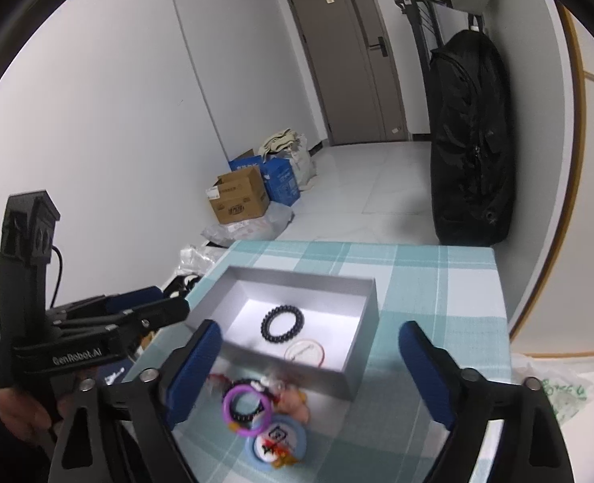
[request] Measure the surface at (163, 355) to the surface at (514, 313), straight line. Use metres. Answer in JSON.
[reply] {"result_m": 0.561}
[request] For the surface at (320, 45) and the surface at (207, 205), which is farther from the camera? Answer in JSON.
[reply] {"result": "surface at (320, 45)"}
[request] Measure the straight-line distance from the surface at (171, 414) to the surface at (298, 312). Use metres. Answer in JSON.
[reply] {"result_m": 0.228}
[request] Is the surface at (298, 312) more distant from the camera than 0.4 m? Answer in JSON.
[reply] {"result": false}
